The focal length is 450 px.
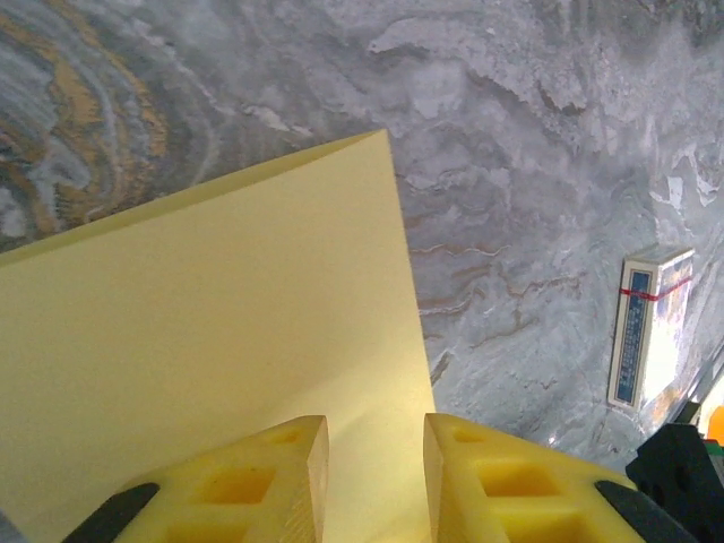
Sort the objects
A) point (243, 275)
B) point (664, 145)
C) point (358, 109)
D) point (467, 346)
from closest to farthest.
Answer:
point (243, 275) < point (358, 109) < point (467, 346) < point (664, 145)

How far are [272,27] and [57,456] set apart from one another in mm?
90

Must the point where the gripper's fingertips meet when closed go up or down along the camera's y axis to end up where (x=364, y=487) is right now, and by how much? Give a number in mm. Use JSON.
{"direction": "down", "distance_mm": 26}

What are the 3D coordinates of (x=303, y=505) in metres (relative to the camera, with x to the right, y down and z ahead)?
(-0.010, 0.036, 0.068)

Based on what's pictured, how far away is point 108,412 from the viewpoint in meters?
0.075

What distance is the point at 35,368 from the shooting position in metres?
0.068

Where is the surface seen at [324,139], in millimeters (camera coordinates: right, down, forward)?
(-11, -32, 107)

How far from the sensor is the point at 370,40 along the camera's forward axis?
0.111 meters

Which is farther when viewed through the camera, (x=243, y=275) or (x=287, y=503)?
(x=243, y=275)

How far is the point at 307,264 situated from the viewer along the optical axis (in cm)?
9.9

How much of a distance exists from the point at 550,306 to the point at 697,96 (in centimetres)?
19.6

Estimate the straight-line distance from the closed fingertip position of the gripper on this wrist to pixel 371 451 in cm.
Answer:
3.7

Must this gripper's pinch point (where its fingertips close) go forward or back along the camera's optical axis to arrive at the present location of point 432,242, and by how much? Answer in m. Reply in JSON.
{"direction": "forward", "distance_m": 0.046}

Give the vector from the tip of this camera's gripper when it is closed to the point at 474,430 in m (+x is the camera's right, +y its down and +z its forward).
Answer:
(0.018, -0.006, -0.012)

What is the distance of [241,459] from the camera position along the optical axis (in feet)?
0.233

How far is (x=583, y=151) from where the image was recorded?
0.193 metres

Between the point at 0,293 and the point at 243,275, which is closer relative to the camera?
the point at 0,293

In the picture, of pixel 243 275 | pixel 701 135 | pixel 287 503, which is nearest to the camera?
pixel 287 503

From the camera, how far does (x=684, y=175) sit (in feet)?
0.953

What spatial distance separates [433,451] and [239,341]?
44 millimetres

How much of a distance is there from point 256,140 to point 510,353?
0.135 m

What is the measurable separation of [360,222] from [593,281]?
164mm

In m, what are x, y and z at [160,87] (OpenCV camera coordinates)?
(-0.039, -0.034, 0.082)

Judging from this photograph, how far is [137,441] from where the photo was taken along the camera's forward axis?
7.9 cm

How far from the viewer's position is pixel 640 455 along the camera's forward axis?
0.152 meters

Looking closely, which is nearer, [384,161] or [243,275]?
[243,275]

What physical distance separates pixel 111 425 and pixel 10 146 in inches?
1.91
